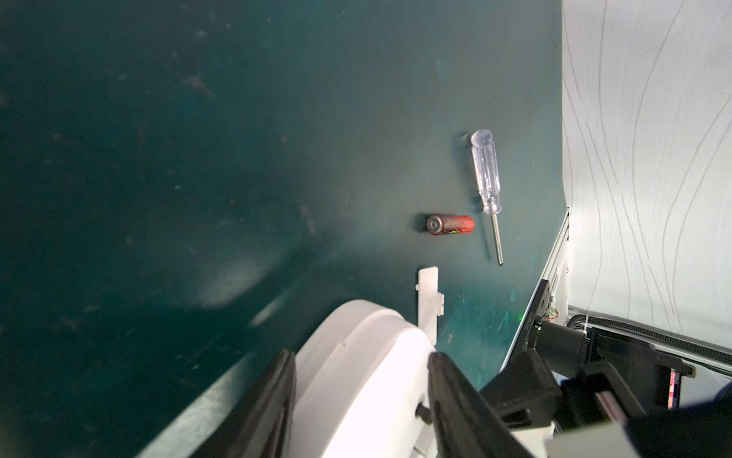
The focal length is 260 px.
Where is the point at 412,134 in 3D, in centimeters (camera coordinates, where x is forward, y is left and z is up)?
(15.7, -3.0, 5.1)

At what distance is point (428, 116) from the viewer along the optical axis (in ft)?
0.553

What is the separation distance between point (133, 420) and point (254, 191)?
7.6cm

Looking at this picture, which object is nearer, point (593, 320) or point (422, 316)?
point (422, 316)

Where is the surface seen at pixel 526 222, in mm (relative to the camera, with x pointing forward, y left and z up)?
(348, -222, 1)

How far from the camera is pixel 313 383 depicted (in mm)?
101

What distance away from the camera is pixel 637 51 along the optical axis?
0.379 metres

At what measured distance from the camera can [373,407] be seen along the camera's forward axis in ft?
0.331

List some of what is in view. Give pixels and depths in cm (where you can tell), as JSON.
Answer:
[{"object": "alarm", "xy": [368, 377], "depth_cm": 10.0}, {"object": "battery", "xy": [451, 226], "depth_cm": 18.1}, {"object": "clear-handled screwdriver", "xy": [487, 174]}]

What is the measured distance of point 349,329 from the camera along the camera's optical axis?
0.375 feet

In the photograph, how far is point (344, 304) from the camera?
130mm

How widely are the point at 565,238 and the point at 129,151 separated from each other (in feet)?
2.309

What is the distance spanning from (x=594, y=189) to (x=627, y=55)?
8.66 inches

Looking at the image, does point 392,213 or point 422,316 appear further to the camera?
point 422,316

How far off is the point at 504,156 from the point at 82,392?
0.319 m

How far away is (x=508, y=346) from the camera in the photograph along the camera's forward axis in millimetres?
339

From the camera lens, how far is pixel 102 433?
0.073 metres

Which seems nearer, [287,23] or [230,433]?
[230,433]
